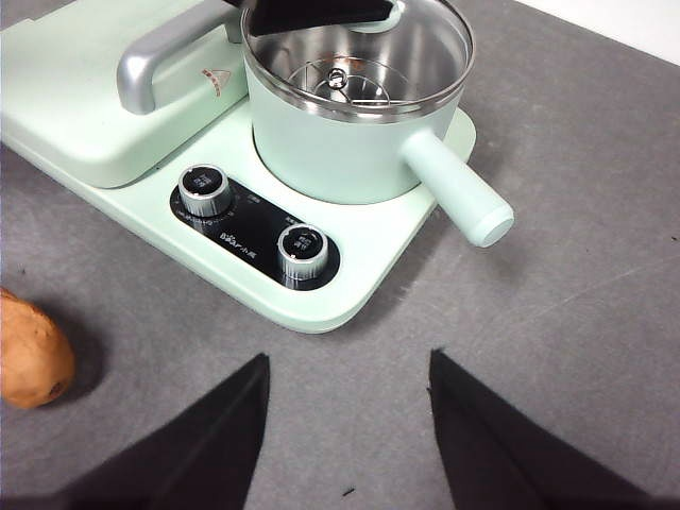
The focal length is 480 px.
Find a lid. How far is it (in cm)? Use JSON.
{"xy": [393, 69], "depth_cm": 37.1}
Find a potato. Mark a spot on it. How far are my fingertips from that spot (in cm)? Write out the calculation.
Where the fingertips would meet: pixel (352, 368), depth ≈ 12.3 cm
Potato: pixel (38, 361), depth ≈ 28.7 cm
Ahead = object depth − fingertip depth = 28.7 − 12.3 = 16.4 cm
Right of the fingertips ≈ -18.6 cm
Down from the fingertips ≈ 3.5 cm
Distance = √(ahead² + right² + down²) = √(16.4² + (-18.6)² + 3.5²) = 25.0 cm
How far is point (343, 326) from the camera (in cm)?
36.5
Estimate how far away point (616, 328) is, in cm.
38.6
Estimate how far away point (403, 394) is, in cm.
34.0
